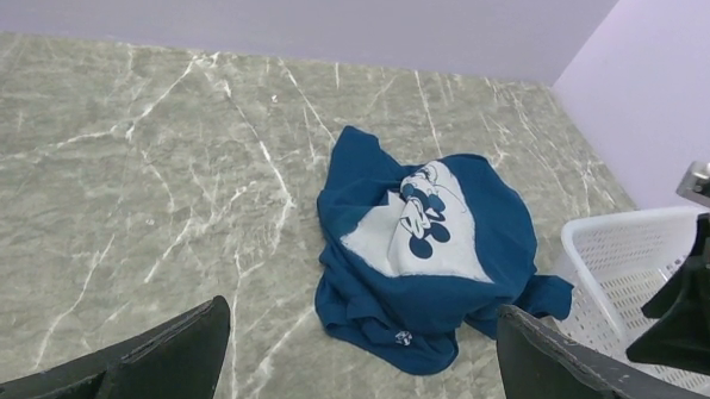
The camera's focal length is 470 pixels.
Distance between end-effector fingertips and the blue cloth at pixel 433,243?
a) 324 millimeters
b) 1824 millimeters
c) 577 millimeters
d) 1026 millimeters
a)
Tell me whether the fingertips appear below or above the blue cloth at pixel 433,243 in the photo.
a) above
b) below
b)
